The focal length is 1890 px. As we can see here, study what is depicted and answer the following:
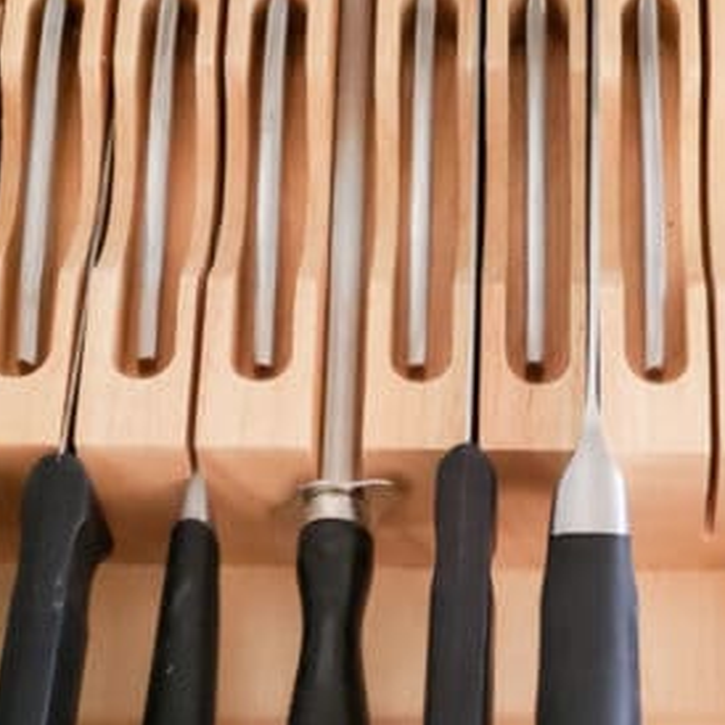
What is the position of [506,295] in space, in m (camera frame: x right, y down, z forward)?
(0.05, -0.02, 0.63)

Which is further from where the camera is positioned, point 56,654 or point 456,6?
point 456,6

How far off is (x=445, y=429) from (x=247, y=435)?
0.06 meters

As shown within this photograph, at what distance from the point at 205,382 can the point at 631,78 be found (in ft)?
0.63

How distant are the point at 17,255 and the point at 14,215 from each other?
1 centimetres

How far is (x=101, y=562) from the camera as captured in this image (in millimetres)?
634

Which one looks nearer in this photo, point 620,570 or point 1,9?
point 620,570

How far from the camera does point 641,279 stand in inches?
24.4

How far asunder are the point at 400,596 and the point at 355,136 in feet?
0.52

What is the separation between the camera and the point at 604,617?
0.53 m

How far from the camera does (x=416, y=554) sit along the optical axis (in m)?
0.63

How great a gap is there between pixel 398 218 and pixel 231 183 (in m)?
0.06

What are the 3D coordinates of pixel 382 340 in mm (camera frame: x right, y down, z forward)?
(7, -7, 609)

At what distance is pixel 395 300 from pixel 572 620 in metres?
0.14

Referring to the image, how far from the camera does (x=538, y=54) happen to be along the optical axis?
65cm

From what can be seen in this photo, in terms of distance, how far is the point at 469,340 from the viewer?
0.60 metres

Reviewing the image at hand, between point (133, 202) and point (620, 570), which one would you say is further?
point (133, 202)

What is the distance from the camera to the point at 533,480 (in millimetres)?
598

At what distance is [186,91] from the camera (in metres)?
0.69

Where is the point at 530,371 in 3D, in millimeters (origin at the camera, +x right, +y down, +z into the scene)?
(55, 3, 619)

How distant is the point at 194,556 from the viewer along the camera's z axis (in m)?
0.59
